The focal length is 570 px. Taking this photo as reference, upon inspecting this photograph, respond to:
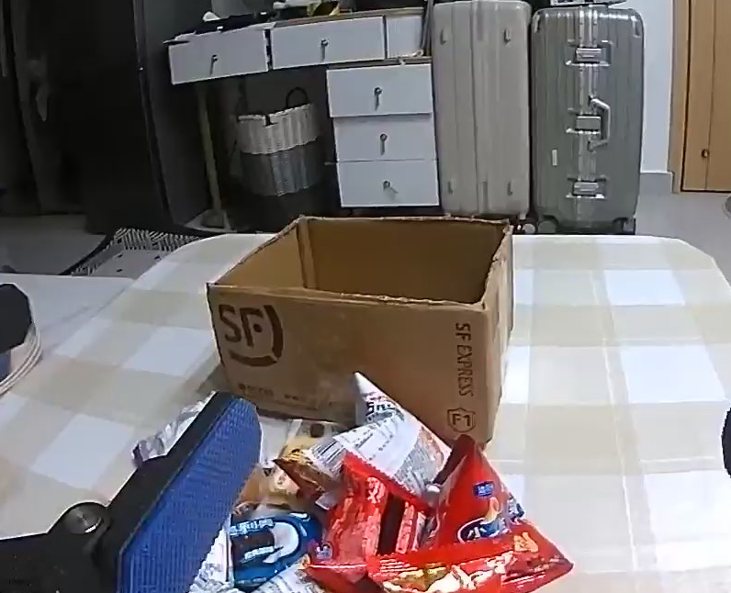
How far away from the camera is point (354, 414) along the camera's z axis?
15.60 inches

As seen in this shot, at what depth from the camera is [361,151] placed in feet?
6.254

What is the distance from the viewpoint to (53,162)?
241.5 cm

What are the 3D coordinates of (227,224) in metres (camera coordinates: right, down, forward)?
(-0.569, -0.279, 2.234)

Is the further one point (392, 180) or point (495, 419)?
point (392, 180)

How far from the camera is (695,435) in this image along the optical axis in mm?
342

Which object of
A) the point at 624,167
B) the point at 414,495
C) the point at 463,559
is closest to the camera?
the point at 463,559

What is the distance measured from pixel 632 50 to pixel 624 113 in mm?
206

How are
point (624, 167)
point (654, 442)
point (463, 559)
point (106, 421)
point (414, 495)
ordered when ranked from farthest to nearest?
point (624, 167) → point (106, 421) → point (654, 442) → point (414, 495) → point (463, 559)

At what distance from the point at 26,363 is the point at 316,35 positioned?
1.484 m

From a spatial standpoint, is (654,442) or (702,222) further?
(702,222)

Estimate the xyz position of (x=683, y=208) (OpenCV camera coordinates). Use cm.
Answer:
(124.7, -33.6, 194.7)

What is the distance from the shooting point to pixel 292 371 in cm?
40.0

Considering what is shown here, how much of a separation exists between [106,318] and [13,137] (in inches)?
100.28

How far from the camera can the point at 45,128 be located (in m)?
2.339

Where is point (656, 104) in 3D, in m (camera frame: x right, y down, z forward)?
(1.171, -0.787, 1.983)

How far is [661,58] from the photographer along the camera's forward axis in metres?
1.887

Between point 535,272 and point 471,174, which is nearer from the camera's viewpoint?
point 535,272

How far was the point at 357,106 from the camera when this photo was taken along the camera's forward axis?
182.5 cm

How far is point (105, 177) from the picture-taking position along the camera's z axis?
7.431ft

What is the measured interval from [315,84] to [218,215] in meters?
0.695

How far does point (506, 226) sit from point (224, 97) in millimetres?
1952

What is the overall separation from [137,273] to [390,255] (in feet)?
5.488
